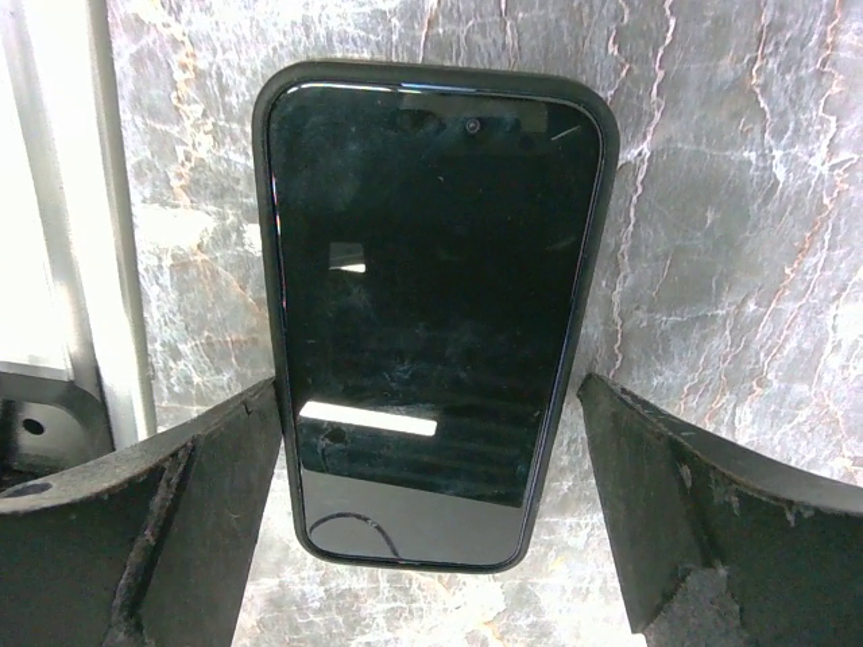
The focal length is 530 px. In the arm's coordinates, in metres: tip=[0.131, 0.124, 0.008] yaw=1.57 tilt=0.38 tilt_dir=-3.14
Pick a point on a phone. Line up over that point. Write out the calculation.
Phone: pixel (433, 198)
Where the gripper would land: (433, 391)
Offset right in the image ≈ 0.001 m
Offset up in the image ≈ 0.057 m
Image right, in the arm's axes = (cos(yaw), sin(yaw)) = (cos(1.57), sin(1.57)) = (0.001, 1.000)
Image up, in the arm's axes = (-sin(yaw), cos(yaw)) = (-1.000, 0.001)
Move = offset right × image right + offset up × image up = 0.001 × (0.001, 1.000) + 0.057 × (-1.000, 0.001) = (-0.057, 0.001) m
Goal = tip + move = (0.131, 0.124) + (-0.057, 0.001) = (0.074, 0.125) m
Distance to move = √((-0.057)² + 0.001²) = 0.057 m
Already lined up (within 0.02 m)? 0.057 ≥ 0.02, so no
